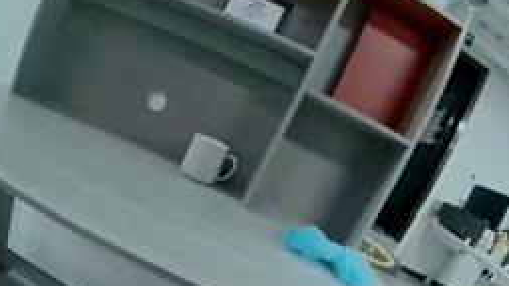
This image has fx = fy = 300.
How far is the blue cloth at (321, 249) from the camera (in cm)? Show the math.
True span ~ 18.6 cm
Endpoints: (289, 229), (376, 284)
Apparent span = sqrt((376 - 289)**2 + (284 - 229)**2) = 103 px
Depth = focal length * true span / apparent span = 300 * 18.6 / 103 = 54.2 cm
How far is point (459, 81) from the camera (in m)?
3.152
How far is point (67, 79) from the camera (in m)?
0.749
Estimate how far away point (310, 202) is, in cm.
74.6
